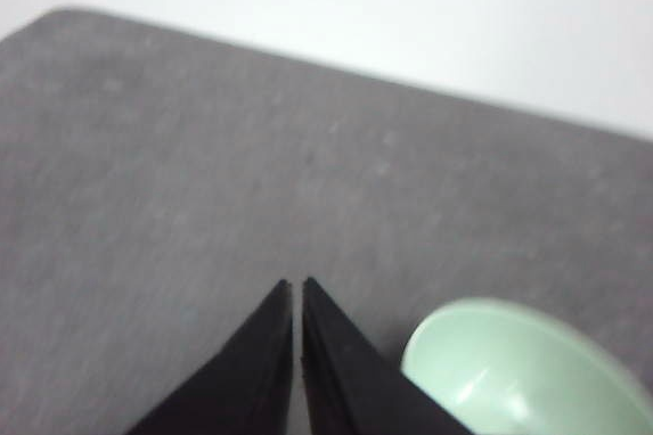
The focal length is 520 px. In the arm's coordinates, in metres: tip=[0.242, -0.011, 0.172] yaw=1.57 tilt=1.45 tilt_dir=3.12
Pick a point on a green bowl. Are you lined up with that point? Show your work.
Green bowl: pixel (523, 375)
Going straight down, the gripper lands: below the image
Offset right in the image ≈ 0.161 m
Offset up in the image ≈ 0.117 m
Image right, in the arm's axes = (cos(yaw), sin(yaw)) = (cos(1.57), sin(1.57)) = (0.001, 1.000)
Image up, in the arm's axes = (-sin(yaw), cos(yaw)) = (-1.000, 0.001)
Move = offset right · image right + offset up · image up = 0.161 · (0.001, 1.000) + 0.117 · (-1.000, 0.001) = (-0.117, 0.161) m
Goal = tip + move = (0.242, -0.011) + (-0.117, 0.161) = (0.125, 0.150) m
Length of the move = √((-0.117)² + 0.161²) = 0.199 m
Lined up (within 0.02 m)? 0.199 ≥ 0.02, so no
